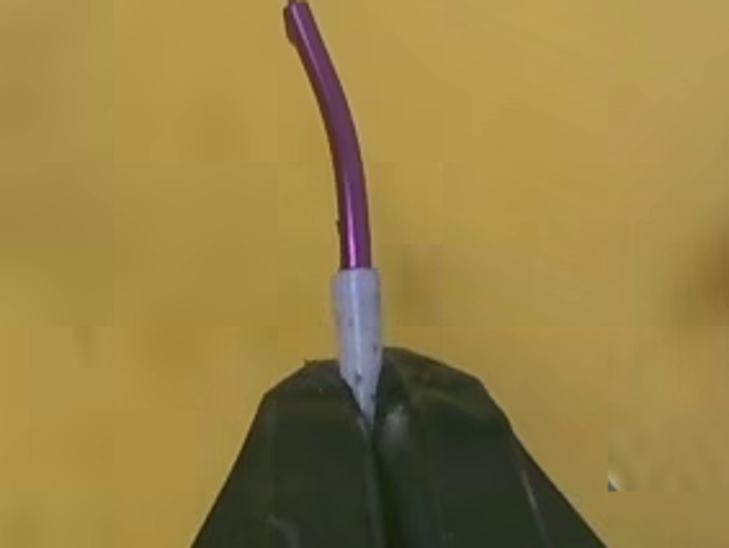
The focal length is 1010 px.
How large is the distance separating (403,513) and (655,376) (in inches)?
3.30

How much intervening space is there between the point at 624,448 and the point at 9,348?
8.7 centimetres

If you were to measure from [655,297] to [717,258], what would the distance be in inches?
0.47

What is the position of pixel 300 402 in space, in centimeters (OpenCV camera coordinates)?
(-0.5, 1.1, 8.5)

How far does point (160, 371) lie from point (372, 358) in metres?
0.053

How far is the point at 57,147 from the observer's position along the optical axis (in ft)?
0.480

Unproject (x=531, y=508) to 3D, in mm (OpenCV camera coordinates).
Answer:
(12, 17, 73)

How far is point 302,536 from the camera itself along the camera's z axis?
69 mm

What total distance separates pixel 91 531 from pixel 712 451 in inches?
3.42

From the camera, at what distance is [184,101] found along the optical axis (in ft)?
0.494

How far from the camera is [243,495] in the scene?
0.074 metres

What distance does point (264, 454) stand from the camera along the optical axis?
7.8cm

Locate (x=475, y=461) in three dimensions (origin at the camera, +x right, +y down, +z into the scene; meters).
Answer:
(0.008, 0.014, 0.077)

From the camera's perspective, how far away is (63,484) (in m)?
0.132

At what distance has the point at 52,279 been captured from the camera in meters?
0.141

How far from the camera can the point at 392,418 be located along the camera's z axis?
0.275 ft

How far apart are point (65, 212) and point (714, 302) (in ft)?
0.315

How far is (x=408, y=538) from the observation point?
0.072 metres
